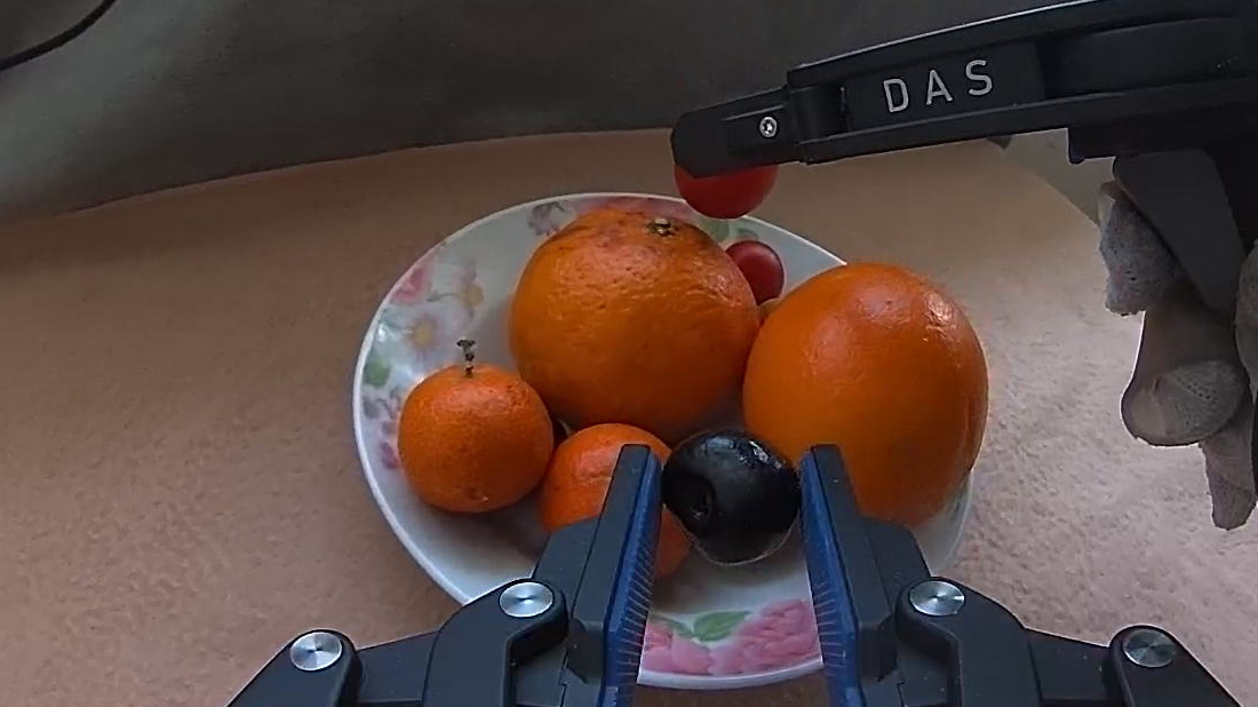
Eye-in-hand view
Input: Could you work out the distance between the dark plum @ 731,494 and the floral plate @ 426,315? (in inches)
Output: Approximately 4.8in.
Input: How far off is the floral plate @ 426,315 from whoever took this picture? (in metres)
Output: Approximately 0.195m.
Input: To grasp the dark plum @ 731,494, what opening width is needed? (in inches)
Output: Approximately 1.0in.
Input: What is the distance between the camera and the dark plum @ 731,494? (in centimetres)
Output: Approximately 11.8cm.
